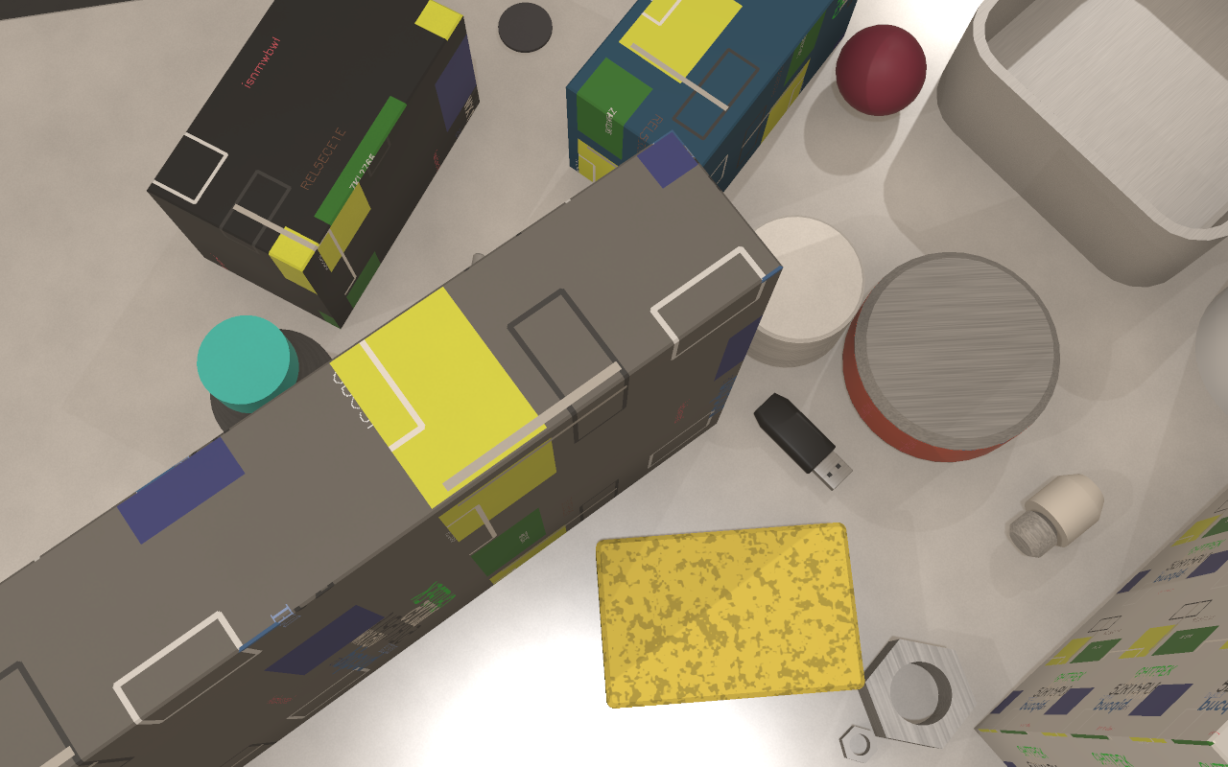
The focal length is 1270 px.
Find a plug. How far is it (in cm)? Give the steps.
Position in the image: (801, 440)
Edges: (763, 402), (841, 480)
Size in the image = √((841 - 763)² + (480 - 402)²) = 110 px
Physical size ≈ 4.6 cm
Depth = focal length × physical size / size in the image = 1270 × 4.6 / 110 = 53.1 cm
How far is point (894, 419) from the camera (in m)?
0.515
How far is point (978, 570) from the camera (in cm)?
53.3
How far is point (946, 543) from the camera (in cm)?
53.6
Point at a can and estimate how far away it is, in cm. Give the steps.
Position in the image: (951, 357)
Edges: (882, 440), (1018, 277)
Size in the image = √((1018 - 882)² + (440 - 277)²) = 212 px
Physical size ≈ 8.8 cm
Depth = focal length × physical size / size in the image = 1270 × 8.8 / 212 = 52.7 cm
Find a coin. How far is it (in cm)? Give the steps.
Position in the image: (525, 27)
Edges: (498, 27), (552, 27)
Size in the image = 552 - 498 = 54 px
Physical size ≈ 2.5 cm
Depth = focal length × physical size / size in the image = 1270 × 2.5 / 54 = 58.8 cm
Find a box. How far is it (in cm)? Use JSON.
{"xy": [321, 145], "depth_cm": 49.3}
